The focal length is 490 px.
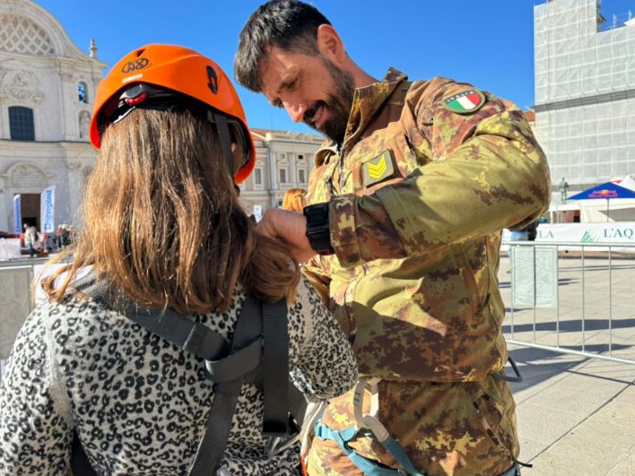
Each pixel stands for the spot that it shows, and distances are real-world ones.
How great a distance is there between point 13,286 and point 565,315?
22.3ft

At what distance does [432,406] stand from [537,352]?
4.55m

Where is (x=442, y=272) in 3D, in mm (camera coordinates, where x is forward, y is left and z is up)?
(1322, -335, -94)

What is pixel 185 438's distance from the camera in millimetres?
859

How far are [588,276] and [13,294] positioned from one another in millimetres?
10486

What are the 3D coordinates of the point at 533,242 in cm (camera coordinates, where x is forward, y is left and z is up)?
(561, -244, -5)

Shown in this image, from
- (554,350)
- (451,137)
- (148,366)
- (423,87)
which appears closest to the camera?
(148,366)

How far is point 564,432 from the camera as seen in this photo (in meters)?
3.38

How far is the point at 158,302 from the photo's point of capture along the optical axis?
2.71 ft

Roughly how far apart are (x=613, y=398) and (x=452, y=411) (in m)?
3.32

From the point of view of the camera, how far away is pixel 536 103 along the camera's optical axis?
33.1 meters

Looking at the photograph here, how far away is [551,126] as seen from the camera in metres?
32.5

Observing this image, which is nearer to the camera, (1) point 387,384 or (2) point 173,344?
(2) point 173,344

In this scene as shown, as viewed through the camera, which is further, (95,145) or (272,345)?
(95,145)

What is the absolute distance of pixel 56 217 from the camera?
3112cm

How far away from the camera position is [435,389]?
1388mm

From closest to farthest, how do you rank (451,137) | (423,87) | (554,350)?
(451,137)
(423,87)
(554,350)

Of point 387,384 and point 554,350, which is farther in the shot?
point 554,350

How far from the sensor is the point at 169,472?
2.82 feet

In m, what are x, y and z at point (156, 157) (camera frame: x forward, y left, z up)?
(0.90, 0.30, 0.15)

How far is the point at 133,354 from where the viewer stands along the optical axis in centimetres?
81

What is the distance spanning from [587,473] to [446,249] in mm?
2366

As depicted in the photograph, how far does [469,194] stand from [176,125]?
56 centimetres
